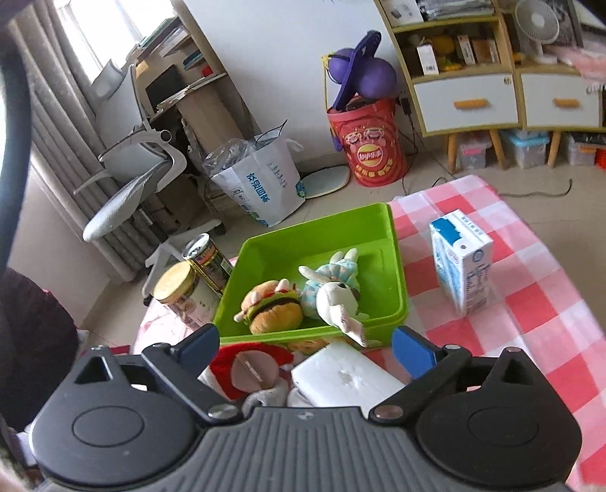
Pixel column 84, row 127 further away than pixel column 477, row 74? yes
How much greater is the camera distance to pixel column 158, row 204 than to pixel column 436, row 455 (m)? That's about 1.529 m.
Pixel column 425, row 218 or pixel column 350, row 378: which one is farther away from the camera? Pixel column 425, row 218 is deeper.
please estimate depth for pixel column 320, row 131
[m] Approximately 1.259 m.
